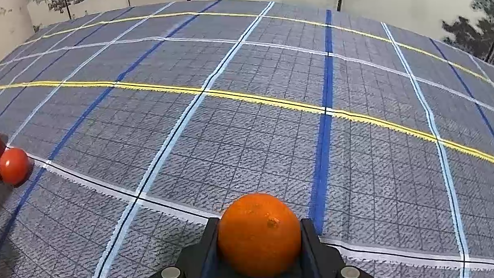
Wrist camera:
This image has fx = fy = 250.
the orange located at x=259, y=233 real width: 0.04 metres
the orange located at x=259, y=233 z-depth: 0.10 metres
